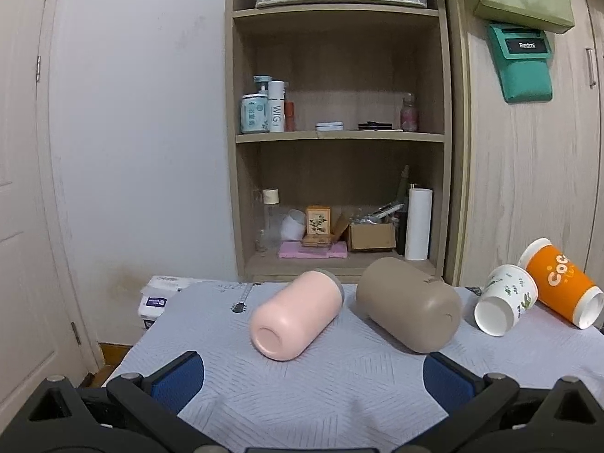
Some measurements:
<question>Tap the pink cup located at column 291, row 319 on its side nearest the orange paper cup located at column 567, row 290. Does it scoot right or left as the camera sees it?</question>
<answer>left</answer>
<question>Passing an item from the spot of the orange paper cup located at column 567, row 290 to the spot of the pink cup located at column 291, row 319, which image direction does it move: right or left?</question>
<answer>left</answer>
